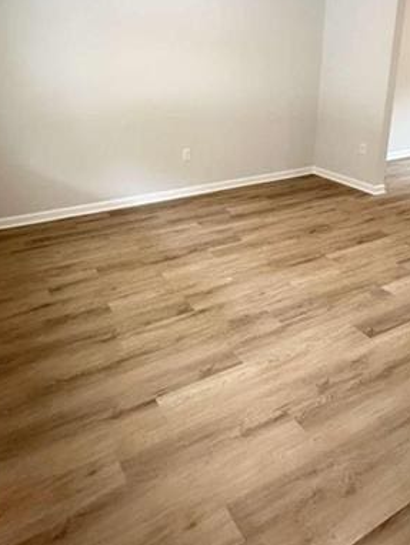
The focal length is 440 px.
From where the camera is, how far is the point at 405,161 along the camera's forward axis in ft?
18.2

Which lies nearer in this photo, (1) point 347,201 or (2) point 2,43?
(2) point 2,43

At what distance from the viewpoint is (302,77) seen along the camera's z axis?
4335 mm

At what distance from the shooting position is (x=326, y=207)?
396cm

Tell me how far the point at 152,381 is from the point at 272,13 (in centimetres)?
360

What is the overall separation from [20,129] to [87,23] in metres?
0.98

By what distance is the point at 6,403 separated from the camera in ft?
6.42

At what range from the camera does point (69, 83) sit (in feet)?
10.7

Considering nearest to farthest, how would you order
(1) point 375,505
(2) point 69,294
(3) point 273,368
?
(1) point 375,505 → (3) point 273,368 → (2) point 69,294

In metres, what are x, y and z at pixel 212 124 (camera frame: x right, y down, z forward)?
(0.07, -1.47, 4.04)

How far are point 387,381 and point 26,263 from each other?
2270 mm

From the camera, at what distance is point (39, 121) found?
3285mm

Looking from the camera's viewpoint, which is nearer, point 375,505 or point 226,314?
point 375,505

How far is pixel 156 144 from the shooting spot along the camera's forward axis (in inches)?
151

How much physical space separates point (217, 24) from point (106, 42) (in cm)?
108

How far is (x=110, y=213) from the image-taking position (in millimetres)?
3803

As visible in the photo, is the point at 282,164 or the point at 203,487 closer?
the point at 203,487

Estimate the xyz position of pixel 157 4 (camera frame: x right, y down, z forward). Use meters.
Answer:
(-0.40, -2.26, 3.30)

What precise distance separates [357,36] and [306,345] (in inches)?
131

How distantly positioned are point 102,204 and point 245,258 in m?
1.49

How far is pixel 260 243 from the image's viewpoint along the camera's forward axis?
130 inches

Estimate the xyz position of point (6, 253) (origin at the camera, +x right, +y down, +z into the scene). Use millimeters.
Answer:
(-1382, -173, 3095)

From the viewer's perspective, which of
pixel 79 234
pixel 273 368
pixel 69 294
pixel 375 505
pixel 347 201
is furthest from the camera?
pixel 347 201
